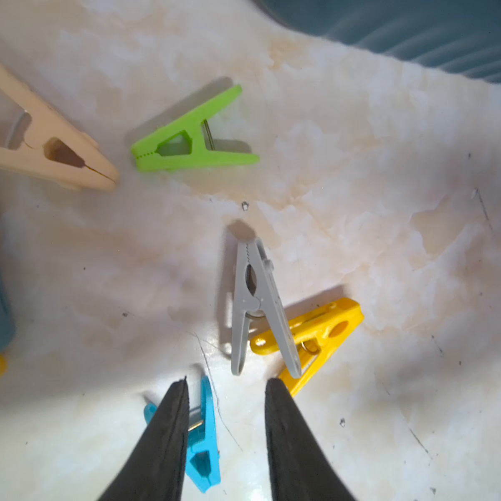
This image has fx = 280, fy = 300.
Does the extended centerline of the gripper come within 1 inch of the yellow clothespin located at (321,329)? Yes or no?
no

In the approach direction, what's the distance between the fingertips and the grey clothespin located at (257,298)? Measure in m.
0.034 metres

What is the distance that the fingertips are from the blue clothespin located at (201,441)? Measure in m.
0.041 metres

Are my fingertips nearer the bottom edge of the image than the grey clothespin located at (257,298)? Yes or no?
yes

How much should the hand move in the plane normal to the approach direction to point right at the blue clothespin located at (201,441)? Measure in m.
left 0.008 metres; down 0.039 metres

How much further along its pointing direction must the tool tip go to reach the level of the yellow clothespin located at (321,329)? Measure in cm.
3.5 centimetres

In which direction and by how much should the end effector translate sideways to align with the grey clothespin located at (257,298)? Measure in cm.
right 1.5 centimetres

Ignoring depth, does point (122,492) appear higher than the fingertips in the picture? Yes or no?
no

